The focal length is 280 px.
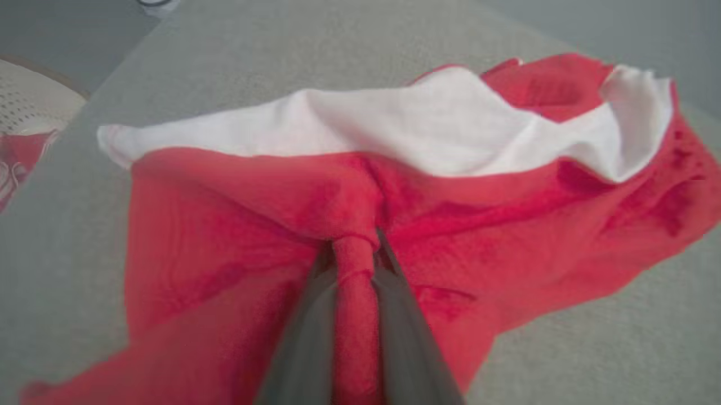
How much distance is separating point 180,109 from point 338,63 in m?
0.084

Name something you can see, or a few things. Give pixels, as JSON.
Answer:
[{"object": "white panel", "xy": [252, 134]}]

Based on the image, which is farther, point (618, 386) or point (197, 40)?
point (197, 40)

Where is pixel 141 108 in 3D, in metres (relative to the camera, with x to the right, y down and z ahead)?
(-0.106, -0.053, 0.130)

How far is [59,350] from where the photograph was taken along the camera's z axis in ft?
0.321

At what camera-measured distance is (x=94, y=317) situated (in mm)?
102

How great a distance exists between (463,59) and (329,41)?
8.2 centimetres

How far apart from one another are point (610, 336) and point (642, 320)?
2.4 cm

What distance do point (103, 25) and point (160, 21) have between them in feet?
0.137

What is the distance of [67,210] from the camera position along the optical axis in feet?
0.371

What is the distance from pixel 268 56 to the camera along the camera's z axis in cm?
14.7

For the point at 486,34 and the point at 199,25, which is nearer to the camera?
the point at 199,25

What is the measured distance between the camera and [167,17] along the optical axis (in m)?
0.153

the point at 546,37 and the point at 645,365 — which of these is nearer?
the point at 645,365

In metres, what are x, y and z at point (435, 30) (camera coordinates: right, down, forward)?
(0.048, -0.119, 0.173)

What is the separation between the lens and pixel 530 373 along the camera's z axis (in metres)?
0.117

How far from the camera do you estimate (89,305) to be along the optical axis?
0.103 metres

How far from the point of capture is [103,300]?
10.5 cm
